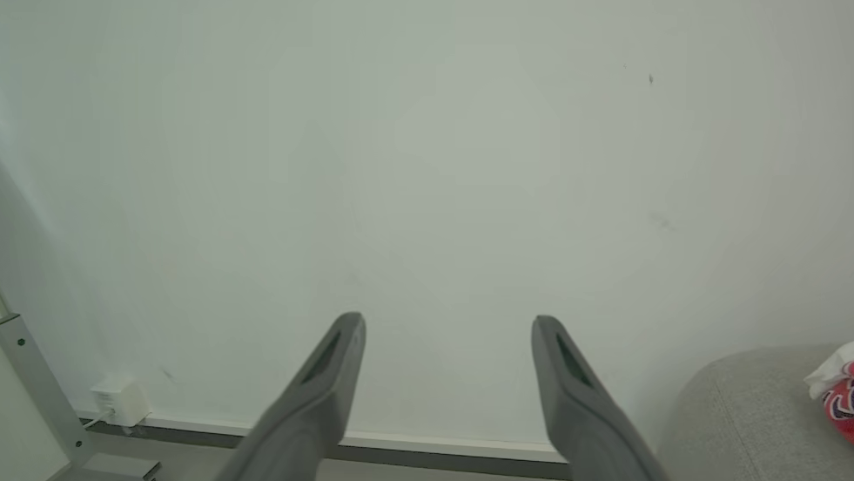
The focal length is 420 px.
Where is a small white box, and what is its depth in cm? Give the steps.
Location: (120, 397)
Edge pixels: (109, 375), (131, 425)
Size in the image = √((131 − 109)² + (425 − 375)²) = 55 px
Real size ≈ 11.8 cm
Distance from the camera = focal length × real size ÷ size in the image = 420 × 11.8 ÷ 55 = 90.1 cm
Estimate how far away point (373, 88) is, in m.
0.53
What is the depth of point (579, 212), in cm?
52.9
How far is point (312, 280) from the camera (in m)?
0.67
